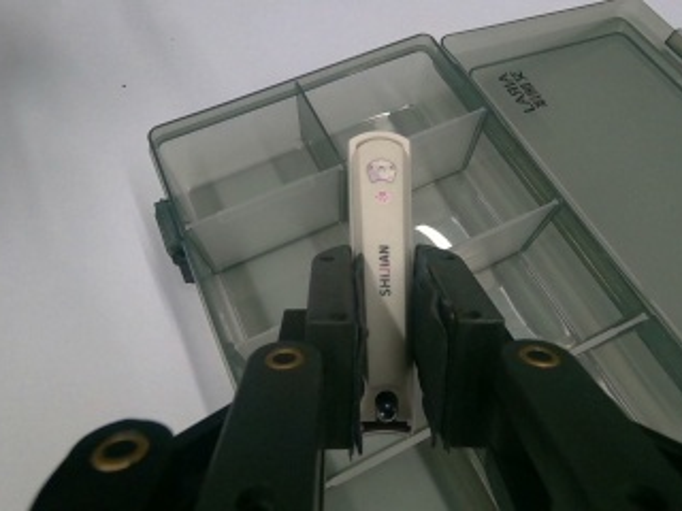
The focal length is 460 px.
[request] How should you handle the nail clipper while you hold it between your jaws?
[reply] Keep a steady, moderate grip on its sides so it doesn't slip or twist out.
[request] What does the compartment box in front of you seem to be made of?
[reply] It seems to be made of see-through, grey-green tinted plastic.
[request] Depth of the spot at pixel (109, 297) from the viewer (m)?
[reply] 0.199 m
[request] 0.4 m: is the spot at pixel (435, 150) farther than that from the camera? Return a boolean.
[reply] false
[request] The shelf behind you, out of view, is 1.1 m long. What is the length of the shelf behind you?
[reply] The shelf behind me is 1.1 m long.
[request] What's the depth to the cream metal nail clipper @ (380, 228) (m)?
[reply] 0.089 m
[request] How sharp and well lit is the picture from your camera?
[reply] It is somewhat soft and grainy with dim, muted lighting, though the main objects are still clear.
[request] Which sits closer to the camera, the spot at pixel (220, 303) or the spot at pixel (580, 77), in this frame?
[reply] the spot at pixel (220, 303)
